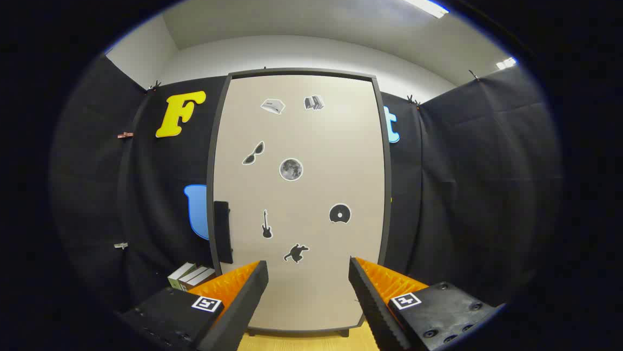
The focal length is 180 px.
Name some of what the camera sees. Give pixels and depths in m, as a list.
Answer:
- dark rectangular handle (221, 232): 0.308 m
- round grey moon (291, 169): 0.338 m
- black guitar (265, 227): 0.321 m
- flat beige cabinet door (315, 265): 0.319 m
- black disc (339, 214): 0.336 m

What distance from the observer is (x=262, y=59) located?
98.1 centimetres

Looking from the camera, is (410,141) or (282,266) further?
(410,141)

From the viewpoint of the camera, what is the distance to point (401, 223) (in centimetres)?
82.9

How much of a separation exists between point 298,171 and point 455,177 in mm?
886

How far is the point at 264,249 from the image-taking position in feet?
1.032

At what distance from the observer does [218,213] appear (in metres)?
0.313

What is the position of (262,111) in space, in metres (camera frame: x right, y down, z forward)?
(-0.103, -0.158, 0.347)

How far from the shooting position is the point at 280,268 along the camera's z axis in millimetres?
312

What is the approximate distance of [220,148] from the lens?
0.331m

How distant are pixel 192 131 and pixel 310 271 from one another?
2.777ft

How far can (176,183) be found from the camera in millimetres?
652

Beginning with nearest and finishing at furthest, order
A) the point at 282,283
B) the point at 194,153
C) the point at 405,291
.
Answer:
the point at 405,291
the point at 282,283
the point at 194,153

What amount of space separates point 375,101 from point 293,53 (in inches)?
43.74

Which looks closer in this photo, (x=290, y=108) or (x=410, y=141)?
(x=290, y=108)

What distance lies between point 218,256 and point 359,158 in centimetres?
37.9

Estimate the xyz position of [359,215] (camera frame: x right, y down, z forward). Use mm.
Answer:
(97, 91, 339)

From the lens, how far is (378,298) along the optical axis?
0.248 feet
